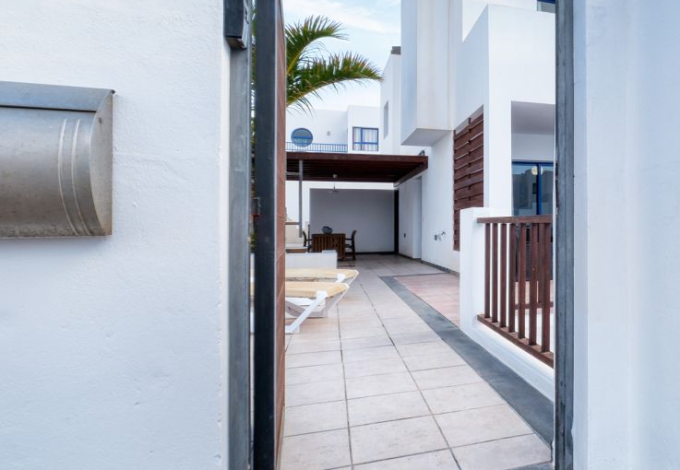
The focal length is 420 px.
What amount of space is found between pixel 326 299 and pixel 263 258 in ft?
9.81

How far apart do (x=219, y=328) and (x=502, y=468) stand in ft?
4.89

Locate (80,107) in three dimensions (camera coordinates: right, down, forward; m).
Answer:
(-0.70, -0.37, 1.33)

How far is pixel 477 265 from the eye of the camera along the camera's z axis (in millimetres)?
3916

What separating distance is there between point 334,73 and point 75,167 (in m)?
5.16

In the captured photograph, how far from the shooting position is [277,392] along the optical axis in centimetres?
204

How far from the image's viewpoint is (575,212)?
1.66 m

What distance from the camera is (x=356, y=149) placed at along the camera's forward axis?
62.8 ft

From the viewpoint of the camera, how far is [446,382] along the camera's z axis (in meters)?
3.02

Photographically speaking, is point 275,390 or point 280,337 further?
point 280,337

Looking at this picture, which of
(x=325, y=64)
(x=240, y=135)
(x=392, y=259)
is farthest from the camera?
(x=392, y=259)

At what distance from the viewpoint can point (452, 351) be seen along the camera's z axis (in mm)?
3664

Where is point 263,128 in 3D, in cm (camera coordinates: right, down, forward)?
(-28, -43, 171)

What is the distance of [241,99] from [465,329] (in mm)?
3335

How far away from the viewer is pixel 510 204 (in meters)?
6.67

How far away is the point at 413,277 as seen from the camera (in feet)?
26.5

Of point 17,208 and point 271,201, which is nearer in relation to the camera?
point 17,208

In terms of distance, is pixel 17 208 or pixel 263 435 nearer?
pixel 17 208

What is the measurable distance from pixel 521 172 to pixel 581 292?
24.7 feet

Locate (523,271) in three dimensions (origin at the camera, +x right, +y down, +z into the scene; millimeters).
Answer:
(1430, 273, 3092)

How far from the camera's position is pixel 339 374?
3369mm

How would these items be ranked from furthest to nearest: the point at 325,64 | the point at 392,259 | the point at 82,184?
the point at 392,259, the point at 325,64, the point at 82,184

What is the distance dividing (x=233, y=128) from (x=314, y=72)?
4719 mm
